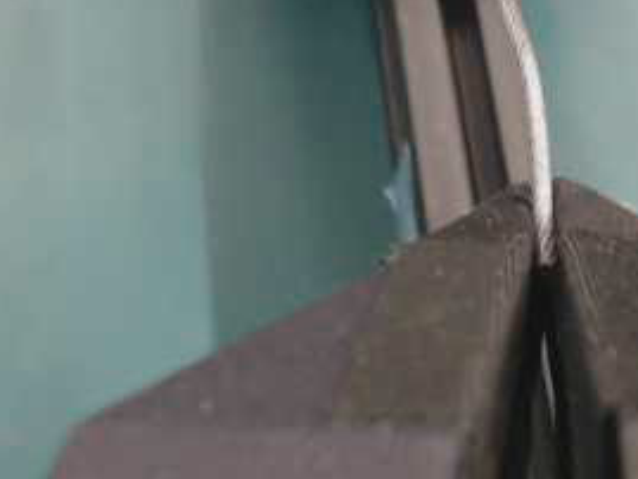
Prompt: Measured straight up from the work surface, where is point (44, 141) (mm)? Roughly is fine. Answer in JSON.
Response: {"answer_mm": 0}

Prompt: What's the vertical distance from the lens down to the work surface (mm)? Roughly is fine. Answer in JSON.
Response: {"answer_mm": 211}

